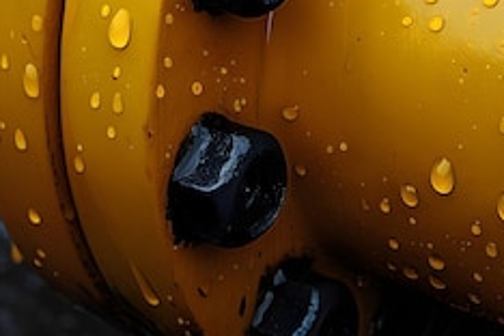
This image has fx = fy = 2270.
The distance from the camera to the black bolt @ column 225, row 184 is 17.4 inches.
Relative to the camera, the surface at column 326, row 50 sits at a depth of 17.9 inches.
Judging by eye, the surface at column 438, row 138 is 17.4 inches from the camera.
The black bolt @ column 225, row 184 and the surface at column 326, row 50 sit about 1.4 inches from each other.
The estimated distance from the surface at column 438, row 138 to the surface at column 225, row 76 is 1.8 inches.
Relative to the camera, the surface at column 225, row 76 sits at a depth of 17.9 inches.
In this image, the depth of the surface at column 143, row 225 is roughly 17.6 inches.
